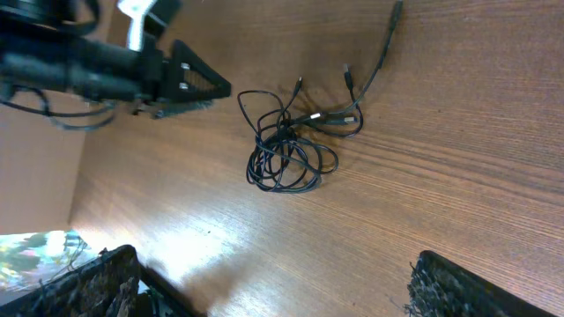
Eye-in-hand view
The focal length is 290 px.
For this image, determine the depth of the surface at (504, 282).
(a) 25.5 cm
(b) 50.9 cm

(a) 25.5 cm

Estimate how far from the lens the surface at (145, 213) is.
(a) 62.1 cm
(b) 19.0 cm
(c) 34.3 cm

(a) 62.1 cm

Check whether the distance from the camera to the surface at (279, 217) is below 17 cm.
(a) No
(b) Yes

(a) No

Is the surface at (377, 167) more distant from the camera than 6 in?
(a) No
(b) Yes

(b) Yes

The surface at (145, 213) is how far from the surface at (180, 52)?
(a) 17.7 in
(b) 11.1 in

(a) 17.7 in

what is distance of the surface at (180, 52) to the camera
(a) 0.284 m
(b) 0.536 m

(a) 0.284 m

